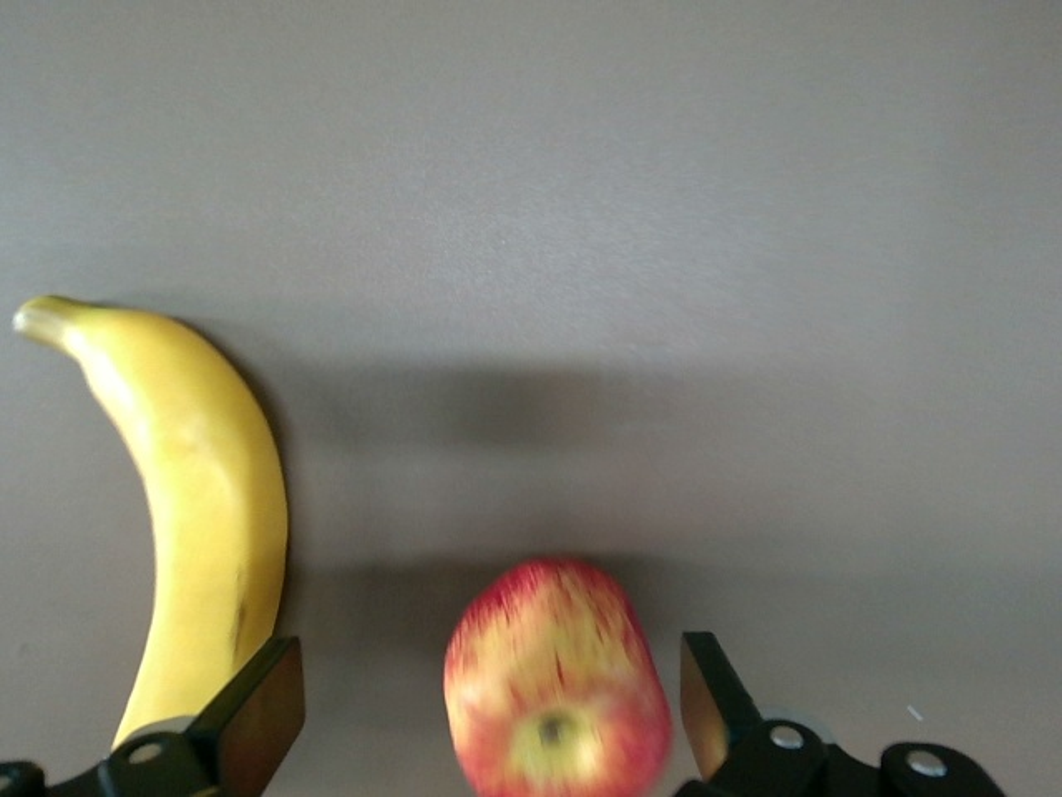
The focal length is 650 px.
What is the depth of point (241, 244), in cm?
22.3
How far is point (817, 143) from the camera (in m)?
0.215
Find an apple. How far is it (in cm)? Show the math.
Position in the image: (556, 689)
Edges: (443, 678), (657, 678)
Size in pixels = 657 - 443 = 214 px
True size ~ 6.4 cm
Distance from the camera = focal length * true size / size in pixels = 650 * 6.4 / 214 = 19.4 cm
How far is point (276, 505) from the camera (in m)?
0.220
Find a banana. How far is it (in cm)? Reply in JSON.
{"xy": [199, 513], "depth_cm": 20.2}
